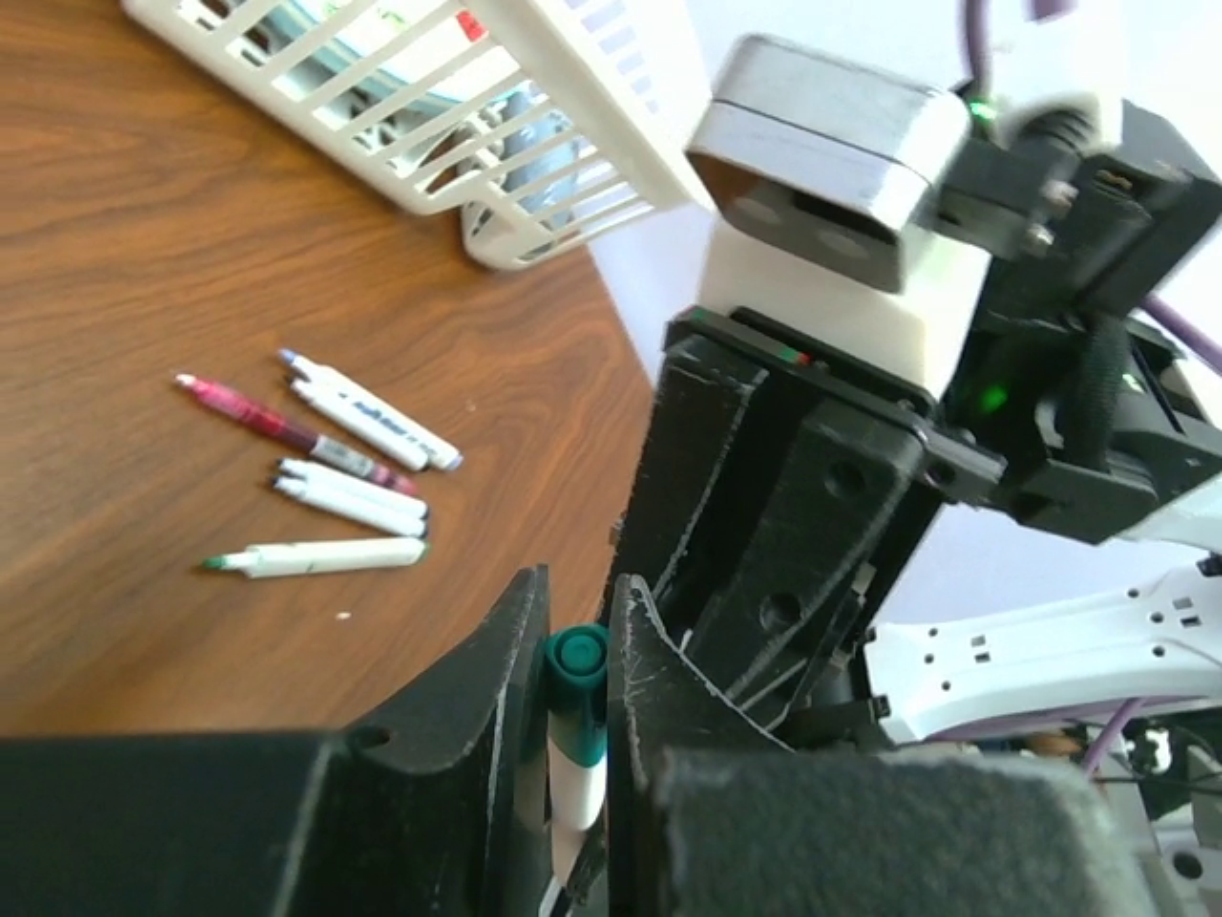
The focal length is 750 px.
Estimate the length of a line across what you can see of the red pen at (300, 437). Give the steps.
Physical size ≈ 11.9 cm
Endpoints: (176, 377), (413, 492)
Size in pixels = √((413 - 176)² + (492 - 377)²) = 263 px
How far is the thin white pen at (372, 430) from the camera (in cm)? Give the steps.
Physical size ≈ 7.6 cm
Endpoints: (295, 382), (426, 464)
Size in pixels = √((426 - 295)² + (464 - 382)²) = 155 px
Distance = focal length · physical size / size in pixels = 750 · 7.6 / 155 = 36.8 cm
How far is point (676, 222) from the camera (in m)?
0.705
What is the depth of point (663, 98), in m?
0.534
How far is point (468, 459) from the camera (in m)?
0.429
